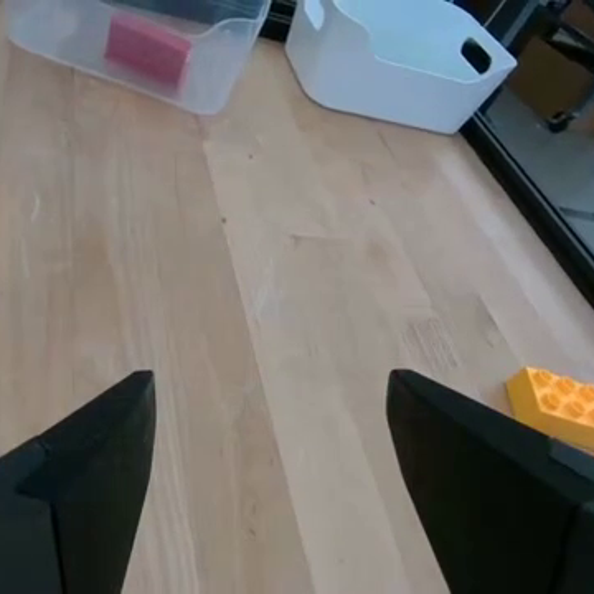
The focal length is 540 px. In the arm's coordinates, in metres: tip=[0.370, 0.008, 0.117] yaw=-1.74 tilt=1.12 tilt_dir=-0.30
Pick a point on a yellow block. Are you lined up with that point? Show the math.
Yellow block: at (563, 406)
Where the gripper would land if lowered vertically: (168, 564)
Error right in the picture ~ 0.209 m
Error up in the picture ~ 0.093 m
Picture right, in the arm's axes = (cos(yaw), sin(yaw)) = (cos(-1.74), sin(-1.74)) = (-0.168, -0.986)
Picture up, in the arm's axes = (-sin(yaw), cos(yaw)) = (0.986, -0.168)
Move = error right * picture right + error up * picture up = 0.209 * (-0.168, -0.986) + 0.093 * (0.986, -0.168) = (0.057, -0.222) m
Goal = tip + move = (0.370, 0.008) + (0.057, -0.222) = (0.427, -0.214) m
Length of the move = sqrt(0.057**2 + (-0.222)**2) = 0.229 m
Lined up (within 0.02 m)? 0.229 >= 0.02, so no
